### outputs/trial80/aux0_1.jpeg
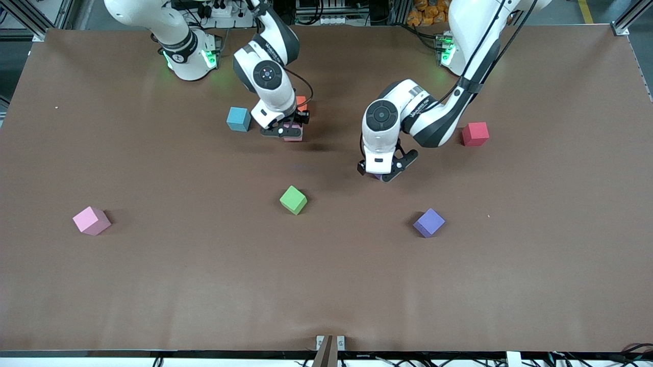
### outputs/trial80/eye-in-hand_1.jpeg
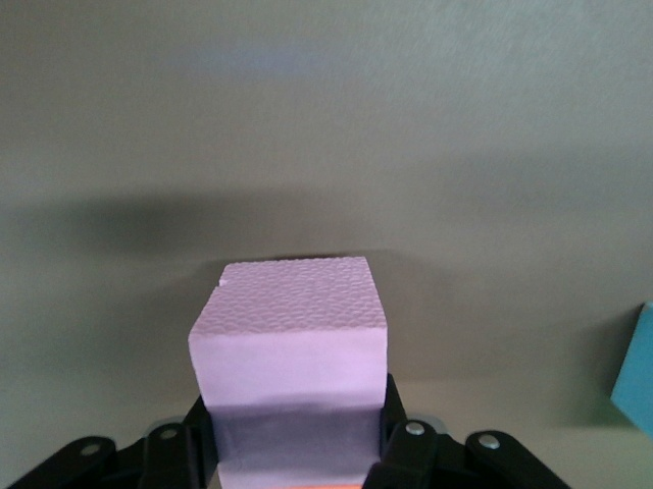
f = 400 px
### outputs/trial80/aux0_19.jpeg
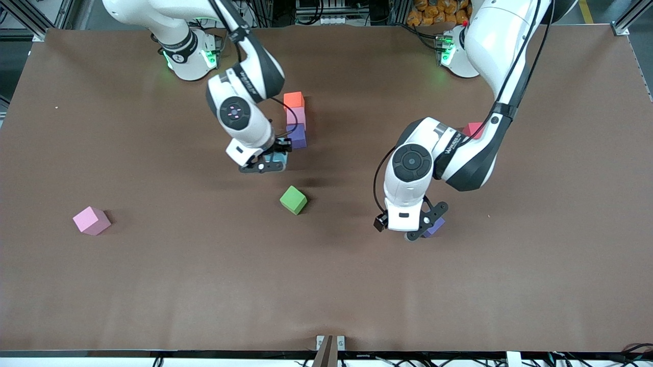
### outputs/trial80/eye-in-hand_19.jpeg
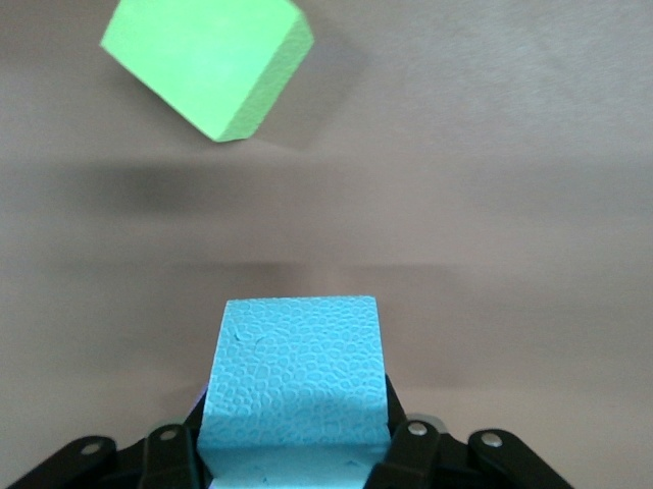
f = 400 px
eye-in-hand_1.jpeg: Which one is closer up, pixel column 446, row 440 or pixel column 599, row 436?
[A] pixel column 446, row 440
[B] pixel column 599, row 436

[A] pixel column 446, row 440

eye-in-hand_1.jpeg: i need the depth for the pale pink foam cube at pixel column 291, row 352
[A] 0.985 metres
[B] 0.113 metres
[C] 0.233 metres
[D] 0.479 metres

[B] 0.113 metres

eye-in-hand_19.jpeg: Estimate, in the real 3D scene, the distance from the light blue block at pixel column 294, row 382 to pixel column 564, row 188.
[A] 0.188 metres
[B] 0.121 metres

[A] 0.188 metres

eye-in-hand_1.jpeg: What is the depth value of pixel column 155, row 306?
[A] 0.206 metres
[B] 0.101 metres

[A] 0.206 metres

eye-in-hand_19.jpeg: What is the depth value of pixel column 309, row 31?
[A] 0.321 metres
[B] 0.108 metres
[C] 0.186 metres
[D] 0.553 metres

[C] 0.186 metres

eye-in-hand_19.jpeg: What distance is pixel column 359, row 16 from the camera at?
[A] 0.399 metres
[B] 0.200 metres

[B] 0.200 metres

